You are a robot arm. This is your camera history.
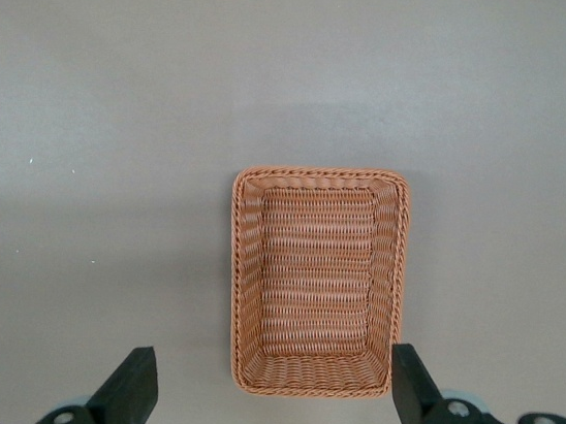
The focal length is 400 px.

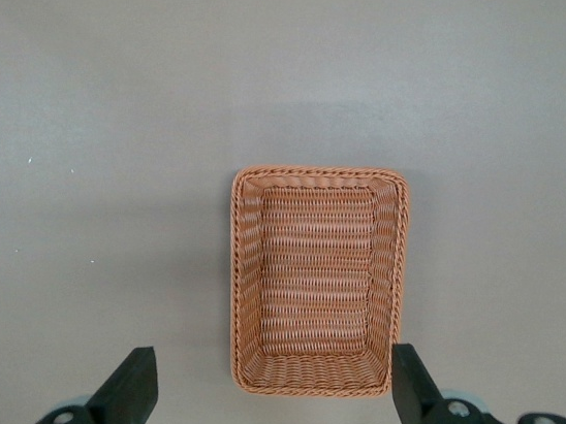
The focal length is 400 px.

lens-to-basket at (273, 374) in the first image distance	60.7 cm
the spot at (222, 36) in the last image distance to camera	57.4 cm
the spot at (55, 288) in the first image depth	65.4 cm
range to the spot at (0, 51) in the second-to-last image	60.0 cm
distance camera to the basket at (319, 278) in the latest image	61.6 cm
